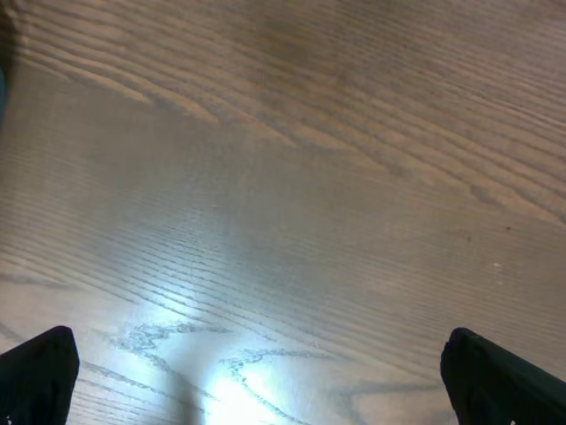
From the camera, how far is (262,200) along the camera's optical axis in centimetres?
35.4

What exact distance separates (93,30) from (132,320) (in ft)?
0.875

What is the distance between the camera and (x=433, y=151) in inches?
14.35

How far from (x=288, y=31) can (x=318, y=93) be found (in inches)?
2.43

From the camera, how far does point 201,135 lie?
34.4cm

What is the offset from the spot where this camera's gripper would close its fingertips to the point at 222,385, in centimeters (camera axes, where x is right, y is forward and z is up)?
(-5.2, 27.1, -13.3)

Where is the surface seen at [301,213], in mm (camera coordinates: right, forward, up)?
(16, 358, -1)

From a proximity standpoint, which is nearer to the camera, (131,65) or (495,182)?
(131,65)

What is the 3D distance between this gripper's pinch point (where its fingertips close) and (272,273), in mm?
267

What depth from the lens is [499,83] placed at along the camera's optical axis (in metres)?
0.364

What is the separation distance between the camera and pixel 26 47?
0.324 m

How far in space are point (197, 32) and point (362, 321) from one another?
0.308 m

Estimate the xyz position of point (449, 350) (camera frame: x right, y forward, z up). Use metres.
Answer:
(0.041, 0.096, -0.034)

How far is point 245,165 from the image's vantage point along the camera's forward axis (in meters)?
0.350

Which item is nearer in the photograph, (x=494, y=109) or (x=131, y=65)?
(x=131, y=65)

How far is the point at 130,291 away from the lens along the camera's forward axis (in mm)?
350

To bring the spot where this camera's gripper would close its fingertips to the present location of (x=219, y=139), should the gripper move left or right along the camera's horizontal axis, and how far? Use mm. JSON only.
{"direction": "left", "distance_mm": 51}

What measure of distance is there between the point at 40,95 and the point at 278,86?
0.215 meters

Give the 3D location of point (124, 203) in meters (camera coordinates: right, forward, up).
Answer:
(-0.146, 0.343, 0.008)

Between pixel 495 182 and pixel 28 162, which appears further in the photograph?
pixel 495 182

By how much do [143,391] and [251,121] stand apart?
0.908 feet

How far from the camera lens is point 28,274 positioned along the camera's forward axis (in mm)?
341

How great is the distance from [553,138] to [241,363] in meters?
0.364

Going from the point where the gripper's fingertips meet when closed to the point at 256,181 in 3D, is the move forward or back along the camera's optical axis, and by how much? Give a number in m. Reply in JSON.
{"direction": "forward", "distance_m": 0.257}

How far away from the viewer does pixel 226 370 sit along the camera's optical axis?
14.36 inches
